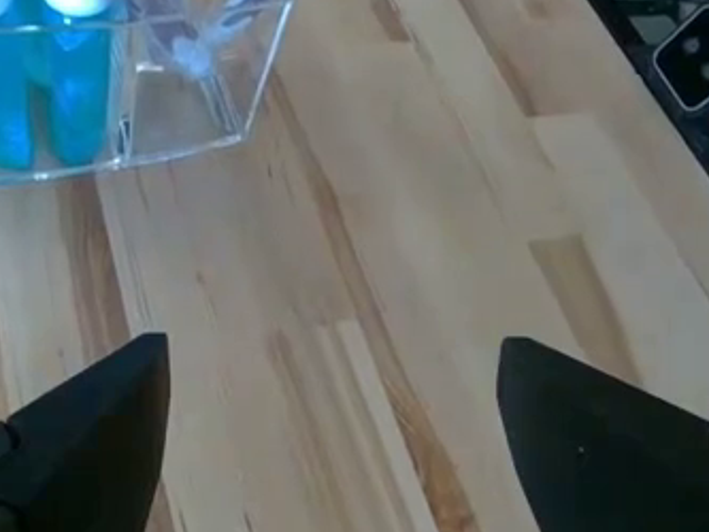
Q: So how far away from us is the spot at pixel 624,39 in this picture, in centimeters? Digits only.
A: 43.2
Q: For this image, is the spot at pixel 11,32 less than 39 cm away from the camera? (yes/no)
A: yes
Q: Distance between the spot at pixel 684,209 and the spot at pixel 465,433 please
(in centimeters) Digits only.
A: 18.8
